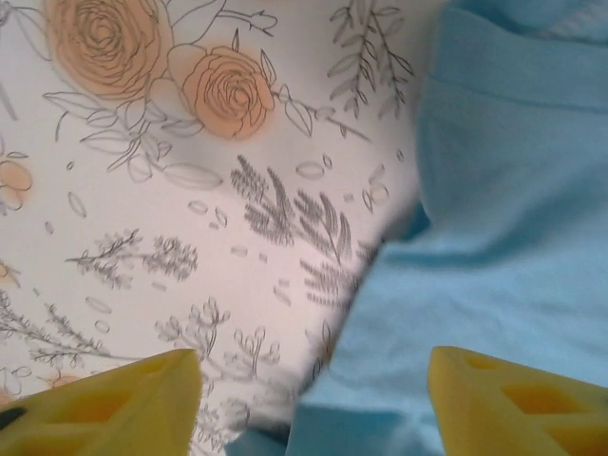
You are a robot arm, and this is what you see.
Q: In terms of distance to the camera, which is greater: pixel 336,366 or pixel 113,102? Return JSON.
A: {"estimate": "pixel 336,366"}
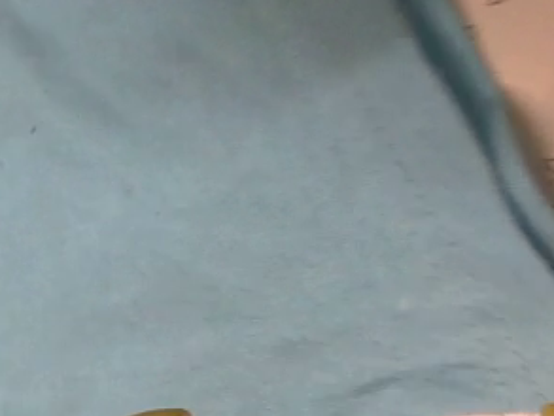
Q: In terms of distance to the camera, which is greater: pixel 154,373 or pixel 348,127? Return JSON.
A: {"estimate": "pixel 154,373"}
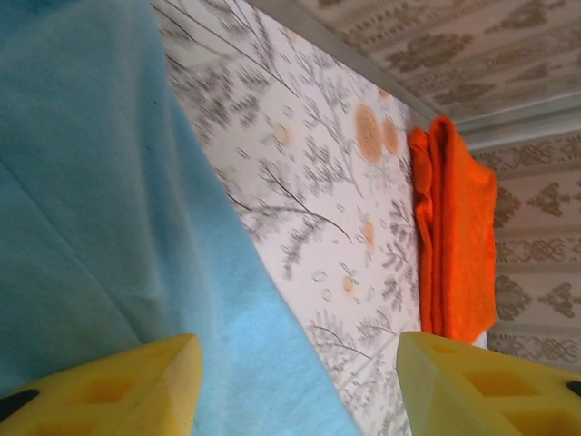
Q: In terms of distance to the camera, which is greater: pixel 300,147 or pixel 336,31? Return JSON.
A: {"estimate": "pixel 336,31"}
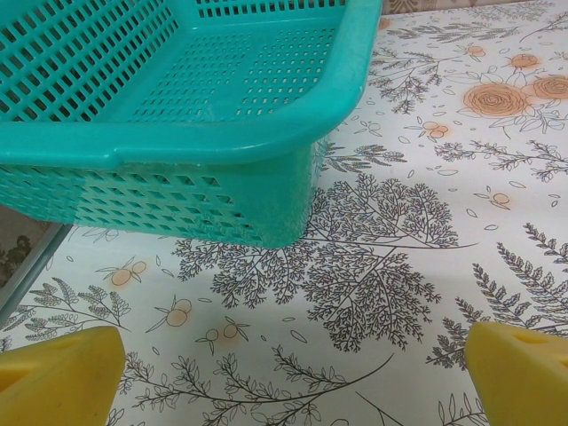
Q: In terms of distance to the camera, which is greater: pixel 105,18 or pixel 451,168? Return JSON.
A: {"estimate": "pixel 105,18"}
